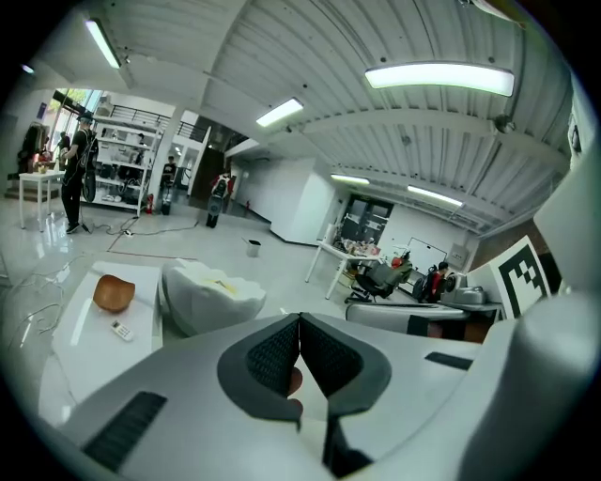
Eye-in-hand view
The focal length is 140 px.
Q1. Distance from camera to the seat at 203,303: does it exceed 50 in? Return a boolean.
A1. false

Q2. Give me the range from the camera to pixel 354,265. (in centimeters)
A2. 300.3 cm

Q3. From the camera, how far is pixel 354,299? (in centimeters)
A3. 246.4 cm

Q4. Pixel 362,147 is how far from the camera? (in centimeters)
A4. 263.1 cm

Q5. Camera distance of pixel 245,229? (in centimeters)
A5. 408.4 cm

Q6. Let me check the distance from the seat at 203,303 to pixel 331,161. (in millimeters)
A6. 4669 mm

